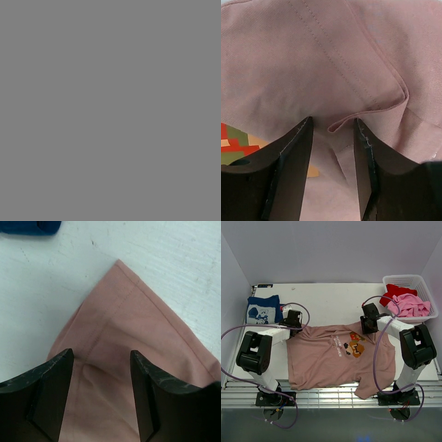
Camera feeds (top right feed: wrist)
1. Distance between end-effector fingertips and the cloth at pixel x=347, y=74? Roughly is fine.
4 centimeters
